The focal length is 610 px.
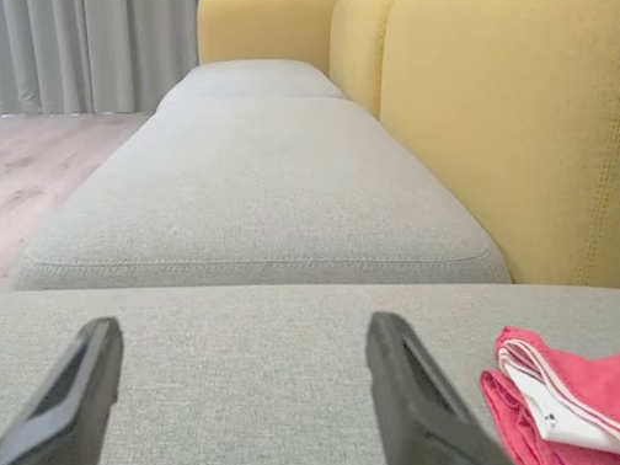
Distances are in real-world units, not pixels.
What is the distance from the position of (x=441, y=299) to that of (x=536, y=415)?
181 millimetres

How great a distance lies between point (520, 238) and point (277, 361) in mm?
438

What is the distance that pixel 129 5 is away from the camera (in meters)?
3.451

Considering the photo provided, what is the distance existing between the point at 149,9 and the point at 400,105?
2.559 m

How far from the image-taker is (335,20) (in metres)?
2.546

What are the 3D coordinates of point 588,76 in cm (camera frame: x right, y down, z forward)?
(25.4, -14.2, 60.5)

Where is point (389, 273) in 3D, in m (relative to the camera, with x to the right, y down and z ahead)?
(0.080, 0.043, 0.632)

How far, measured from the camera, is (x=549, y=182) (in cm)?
65.8

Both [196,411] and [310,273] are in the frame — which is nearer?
[196,411]

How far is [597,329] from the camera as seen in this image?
16.75 inches

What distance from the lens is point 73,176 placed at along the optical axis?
2.203 meters

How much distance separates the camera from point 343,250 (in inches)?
25.27

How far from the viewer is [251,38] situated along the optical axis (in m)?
2.727

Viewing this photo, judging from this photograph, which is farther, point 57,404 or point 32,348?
point 32,348

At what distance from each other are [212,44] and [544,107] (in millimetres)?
2294

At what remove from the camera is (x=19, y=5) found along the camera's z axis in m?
3.394

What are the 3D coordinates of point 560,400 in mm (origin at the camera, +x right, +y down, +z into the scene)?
(116, 79, 292)

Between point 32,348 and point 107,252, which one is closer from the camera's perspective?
point 32,348

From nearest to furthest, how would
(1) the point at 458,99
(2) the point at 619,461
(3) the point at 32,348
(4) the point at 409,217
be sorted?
1. (2) the point at 619,461
2. (3) the point at 32,348
3. (4) the point at 409,217
4. (1) the point at 458,99

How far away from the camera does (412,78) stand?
4.166 ft

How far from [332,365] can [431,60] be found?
35.42 inches

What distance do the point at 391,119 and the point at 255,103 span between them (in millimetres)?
314

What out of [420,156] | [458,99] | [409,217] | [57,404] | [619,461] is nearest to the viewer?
[57,404]
